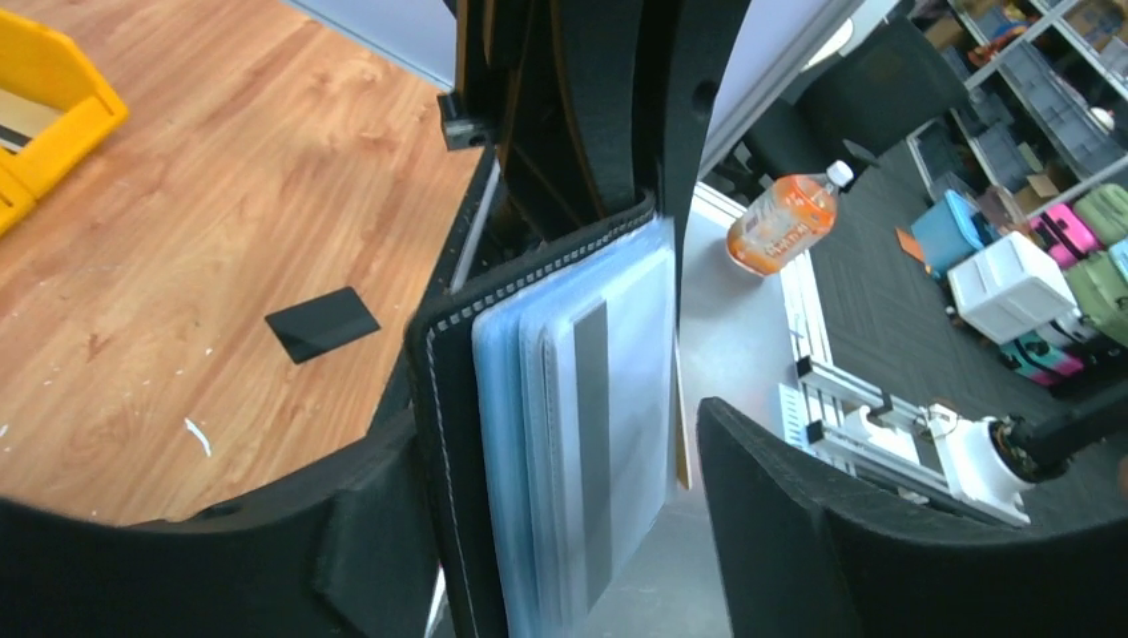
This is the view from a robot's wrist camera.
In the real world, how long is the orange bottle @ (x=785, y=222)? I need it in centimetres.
20.5 cm.
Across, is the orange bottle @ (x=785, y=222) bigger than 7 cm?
Yes.
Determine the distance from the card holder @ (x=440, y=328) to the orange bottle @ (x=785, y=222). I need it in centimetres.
82.2 cm.
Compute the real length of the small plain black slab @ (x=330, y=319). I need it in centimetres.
7.9 cm.
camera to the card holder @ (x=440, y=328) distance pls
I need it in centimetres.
9.1 cm.
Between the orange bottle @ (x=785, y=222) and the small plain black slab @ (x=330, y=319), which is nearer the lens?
The small plain black slab.
